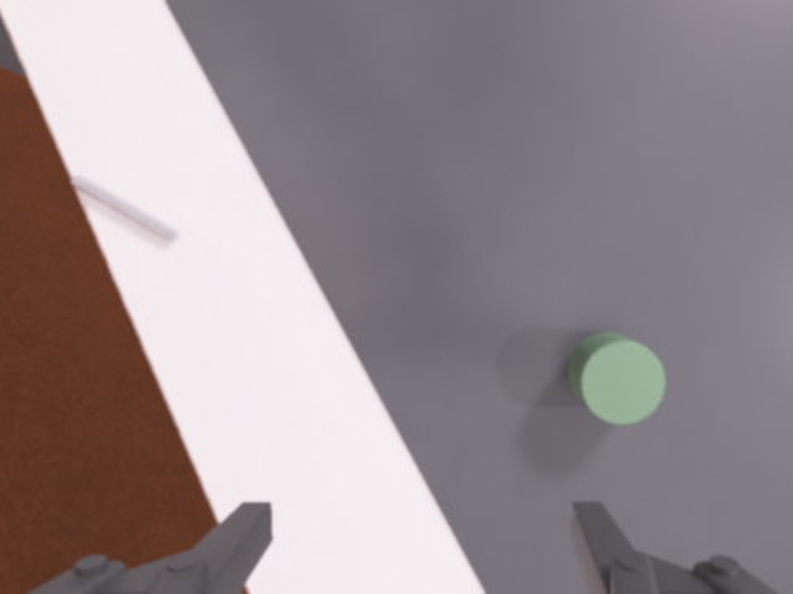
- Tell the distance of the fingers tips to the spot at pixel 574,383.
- 122mm.
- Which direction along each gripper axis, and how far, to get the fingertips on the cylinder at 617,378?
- Right by 64mm; up by 9mm; forward by 97mm.
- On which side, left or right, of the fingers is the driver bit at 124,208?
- Left.
